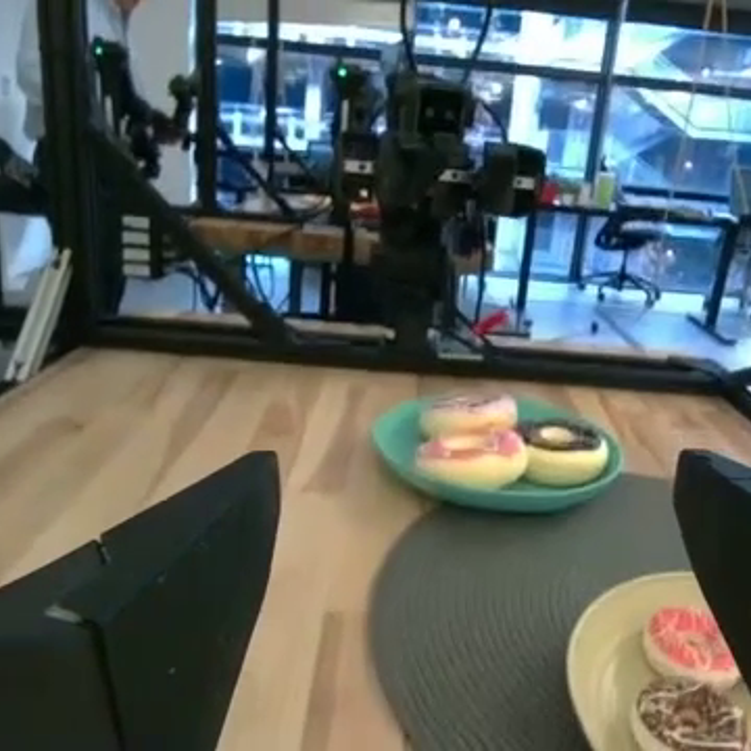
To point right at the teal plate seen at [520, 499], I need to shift 0.049 metres to the right and 0.186 metres down.
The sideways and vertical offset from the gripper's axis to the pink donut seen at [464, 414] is 0.016 metres to the right and 0.170 metres down.
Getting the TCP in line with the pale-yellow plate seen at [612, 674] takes 0.078 metres to the right and 0.199 metres down.
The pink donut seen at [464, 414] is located 0.441 metres from the end effector's fingertips.
